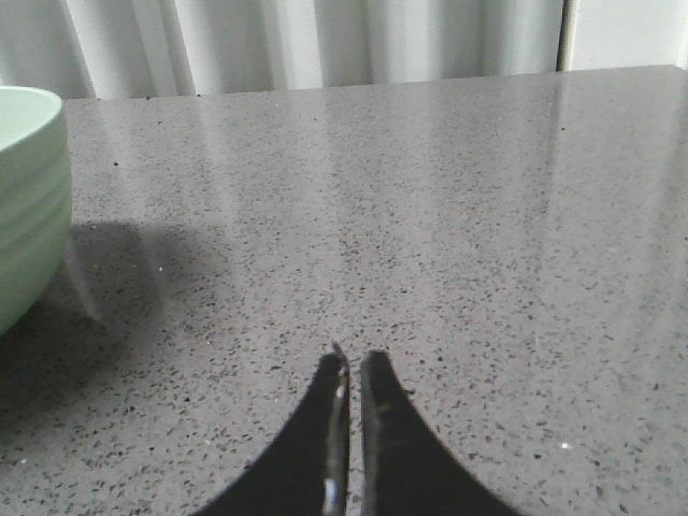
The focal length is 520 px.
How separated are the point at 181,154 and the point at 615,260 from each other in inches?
13.86

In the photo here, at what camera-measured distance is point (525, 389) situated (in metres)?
0.20

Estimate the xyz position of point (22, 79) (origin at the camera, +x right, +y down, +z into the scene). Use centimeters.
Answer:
(-42.1, -21.7, 68.6)

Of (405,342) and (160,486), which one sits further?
(405,342)

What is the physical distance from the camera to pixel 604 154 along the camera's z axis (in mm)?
382

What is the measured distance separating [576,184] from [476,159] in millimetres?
77

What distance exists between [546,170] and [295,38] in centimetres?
37.6

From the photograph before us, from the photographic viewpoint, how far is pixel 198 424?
7.61 inches

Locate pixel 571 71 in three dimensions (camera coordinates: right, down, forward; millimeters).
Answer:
(251, -197, 597)

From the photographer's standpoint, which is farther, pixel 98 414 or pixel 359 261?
pixel 359 261

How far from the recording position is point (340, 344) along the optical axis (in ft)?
0.74

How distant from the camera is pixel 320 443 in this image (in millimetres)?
78

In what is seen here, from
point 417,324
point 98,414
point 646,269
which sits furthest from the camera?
point 646,269

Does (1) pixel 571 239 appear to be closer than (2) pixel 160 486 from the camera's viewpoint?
No

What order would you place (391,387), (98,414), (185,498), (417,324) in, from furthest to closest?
(417,324)
(98,414)
(185,498)
(391,387)

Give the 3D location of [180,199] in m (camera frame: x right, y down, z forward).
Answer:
(-0.120, -0.034, 0.375)

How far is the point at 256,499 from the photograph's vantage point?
0.07 metres

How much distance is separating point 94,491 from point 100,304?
0.12 meters

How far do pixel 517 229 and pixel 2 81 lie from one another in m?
0.70

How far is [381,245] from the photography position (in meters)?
0.30

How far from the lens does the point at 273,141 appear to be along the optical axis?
0.47m

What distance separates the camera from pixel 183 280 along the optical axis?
281 mm

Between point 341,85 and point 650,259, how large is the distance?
461mm
